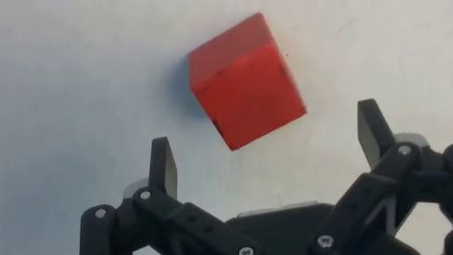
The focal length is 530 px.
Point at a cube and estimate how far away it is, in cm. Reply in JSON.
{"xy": [246, 81], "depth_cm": 28.8}
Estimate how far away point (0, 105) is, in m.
0.349
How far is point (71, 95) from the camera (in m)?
0.346
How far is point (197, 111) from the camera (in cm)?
35.4
